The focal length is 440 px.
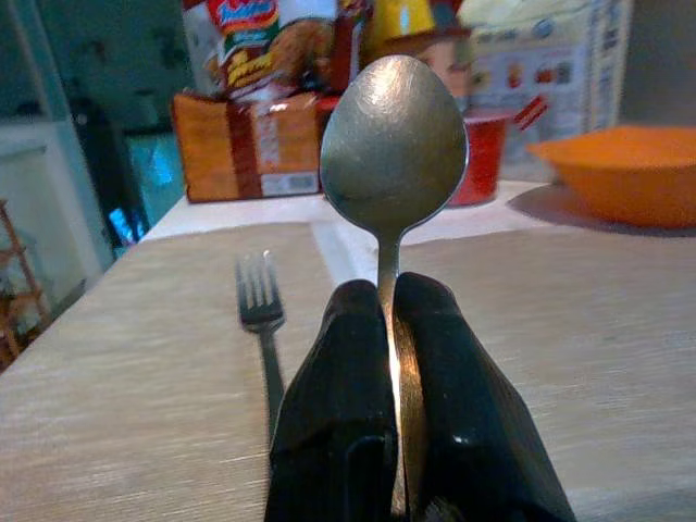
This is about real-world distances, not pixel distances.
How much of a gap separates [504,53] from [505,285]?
30.2 centimetres

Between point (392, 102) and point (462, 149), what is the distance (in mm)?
25

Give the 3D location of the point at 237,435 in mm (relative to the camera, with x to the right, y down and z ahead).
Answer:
(-44, 67, 168)

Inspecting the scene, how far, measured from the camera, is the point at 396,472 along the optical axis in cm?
6.3

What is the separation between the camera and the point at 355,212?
124mm

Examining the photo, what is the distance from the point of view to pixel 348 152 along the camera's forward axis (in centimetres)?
12.6

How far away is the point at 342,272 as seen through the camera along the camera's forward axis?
0.30m

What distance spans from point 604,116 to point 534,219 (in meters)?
0.18

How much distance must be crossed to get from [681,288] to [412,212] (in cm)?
20.8

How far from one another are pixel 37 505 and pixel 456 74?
422 mm

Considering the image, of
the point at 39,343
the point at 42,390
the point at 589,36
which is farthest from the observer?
the point at 589,36

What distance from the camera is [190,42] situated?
48.8 centimetres

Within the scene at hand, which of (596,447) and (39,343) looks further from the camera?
(39,343)

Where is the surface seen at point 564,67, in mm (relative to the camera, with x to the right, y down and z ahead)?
(205, -184, 421)

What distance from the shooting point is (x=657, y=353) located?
0.19 metres

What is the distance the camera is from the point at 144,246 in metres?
0.39

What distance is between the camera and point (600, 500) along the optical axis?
0.13 metres

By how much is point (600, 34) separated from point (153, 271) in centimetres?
44.2

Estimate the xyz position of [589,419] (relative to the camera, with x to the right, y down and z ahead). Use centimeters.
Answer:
(8.8, 5.9, 16.1)

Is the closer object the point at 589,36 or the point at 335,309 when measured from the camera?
the point at 335,309

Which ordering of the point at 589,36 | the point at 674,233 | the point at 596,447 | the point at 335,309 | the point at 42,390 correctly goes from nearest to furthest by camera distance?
the point at 335,309 → the point at 596,447 → the point at 42,390 → the point at 674,233 → the point at 589,36

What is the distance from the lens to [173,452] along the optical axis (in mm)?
162
